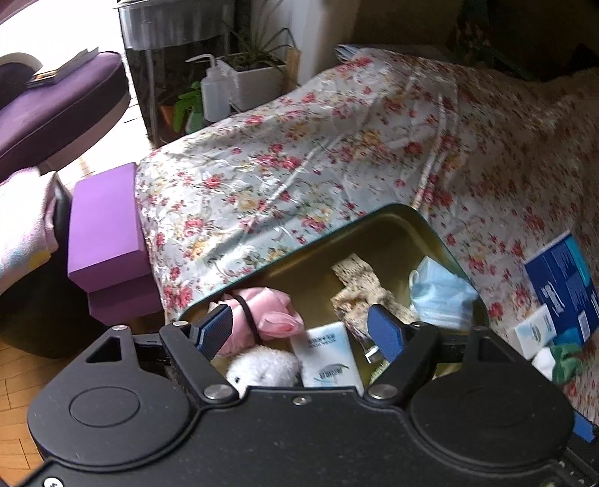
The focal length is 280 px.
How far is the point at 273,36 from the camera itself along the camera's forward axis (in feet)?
1.70

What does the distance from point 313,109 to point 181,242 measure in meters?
0.24

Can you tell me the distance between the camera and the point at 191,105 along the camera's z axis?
2.201 feet

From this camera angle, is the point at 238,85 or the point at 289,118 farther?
the point at 238,85

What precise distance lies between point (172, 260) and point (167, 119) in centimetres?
71.5

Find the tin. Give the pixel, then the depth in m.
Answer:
(378,219), 0.326 m

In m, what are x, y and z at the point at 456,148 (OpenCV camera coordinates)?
(0.219, -0.137, 0.337)

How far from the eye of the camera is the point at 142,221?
1.192ft

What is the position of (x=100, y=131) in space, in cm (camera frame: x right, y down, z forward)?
(-54.2, -30.3, 56.1)

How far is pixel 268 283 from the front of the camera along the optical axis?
0.27 metres

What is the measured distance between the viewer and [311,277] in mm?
285

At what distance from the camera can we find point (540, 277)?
0.933 feet

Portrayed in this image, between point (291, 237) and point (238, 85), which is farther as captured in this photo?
point (238, 85)

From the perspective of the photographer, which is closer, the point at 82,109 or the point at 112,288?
the point at 112,288

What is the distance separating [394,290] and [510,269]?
0.633 feet

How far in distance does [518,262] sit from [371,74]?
1.154 feet

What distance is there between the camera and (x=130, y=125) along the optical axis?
37.33 inches

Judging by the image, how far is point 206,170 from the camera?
0.35 m

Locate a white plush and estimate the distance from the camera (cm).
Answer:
[262,367], 20.4 cm
